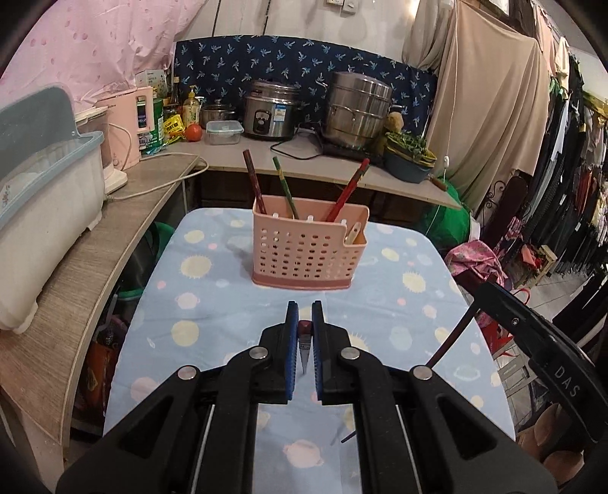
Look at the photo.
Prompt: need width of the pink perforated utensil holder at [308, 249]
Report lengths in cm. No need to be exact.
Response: roughly 18 cm

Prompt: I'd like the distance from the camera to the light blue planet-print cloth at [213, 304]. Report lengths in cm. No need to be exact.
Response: Looks like 36 cm.

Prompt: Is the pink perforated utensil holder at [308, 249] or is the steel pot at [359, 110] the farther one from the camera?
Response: I think the steel pot.

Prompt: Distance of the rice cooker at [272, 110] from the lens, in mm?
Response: Estimated at 833 mm.

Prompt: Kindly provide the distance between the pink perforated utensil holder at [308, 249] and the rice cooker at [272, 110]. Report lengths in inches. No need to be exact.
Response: approx 29 in

